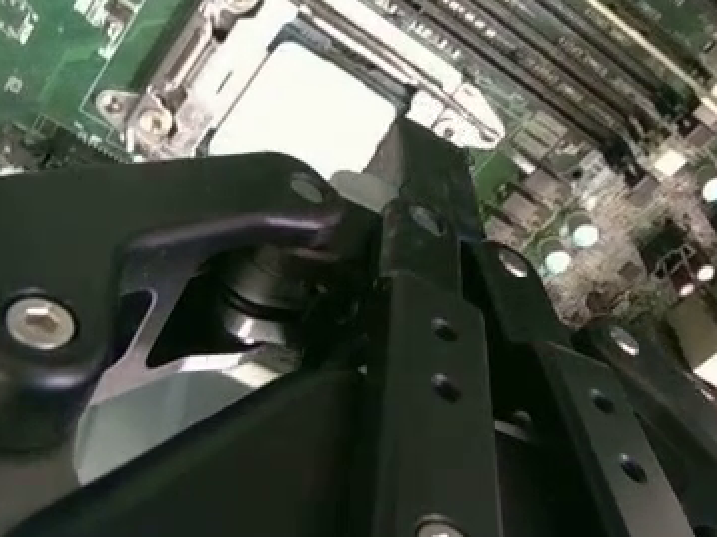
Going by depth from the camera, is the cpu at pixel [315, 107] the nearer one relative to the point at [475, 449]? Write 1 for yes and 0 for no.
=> 0
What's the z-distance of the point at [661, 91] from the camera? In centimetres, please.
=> ~22.1 centimetres
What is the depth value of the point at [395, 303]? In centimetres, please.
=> ~9.7 centimetres
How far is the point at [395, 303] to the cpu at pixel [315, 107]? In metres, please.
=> ~0.135 metres
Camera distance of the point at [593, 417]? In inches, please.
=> ~3.6 inches
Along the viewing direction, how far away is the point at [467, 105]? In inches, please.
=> ~8.9 inches
